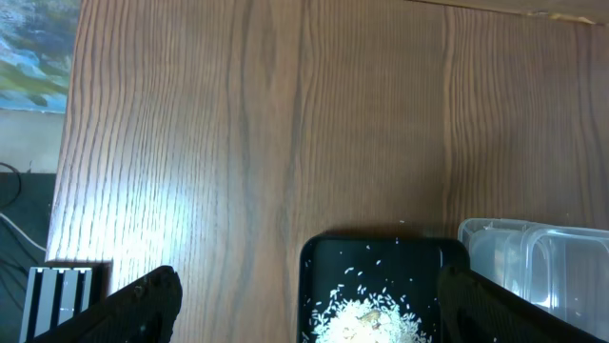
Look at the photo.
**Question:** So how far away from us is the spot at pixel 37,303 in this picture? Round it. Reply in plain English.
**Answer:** The photo places the spot at pixel 37,303 at a depth of 31 centimeters.

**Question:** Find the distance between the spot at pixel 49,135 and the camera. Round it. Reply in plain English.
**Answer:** Seen from the camera, the spot at pixel 49,135 lies at a depth of 102 centimeters.

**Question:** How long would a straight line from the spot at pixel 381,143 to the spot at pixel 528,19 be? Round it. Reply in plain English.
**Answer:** The segment joining the spot at pixel 381,143 and the spot at pixel 528,19 has a length of 29 centimeters.

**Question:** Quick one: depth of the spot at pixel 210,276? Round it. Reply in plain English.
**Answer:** Measured from the camera, the spot at pixel 210,276 is 34 centimeters away.

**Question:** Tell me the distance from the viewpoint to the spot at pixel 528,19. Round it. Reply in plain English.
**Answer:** The photo places the spot at pixel 528,19 at a depth of 43 centimeters.

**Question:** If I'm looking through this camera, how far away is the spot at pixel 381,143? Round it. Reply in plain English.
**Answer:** The depth at the spot at pixel 381,143 is 39 centimeters.

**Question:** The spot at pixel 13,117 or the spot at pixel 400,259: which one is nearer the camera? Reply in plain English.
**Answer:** Depth-wise, of the spot at pixel 13,117 and the spot at pixel 400,259, the nearer is the spot at pixel 400,259.

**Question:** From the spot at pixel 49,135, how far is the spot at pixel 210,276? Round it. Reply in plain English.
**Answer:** The spot at pixel 49,135 and the spot at pixel 210,276 sit about 104 centimeters from each other.

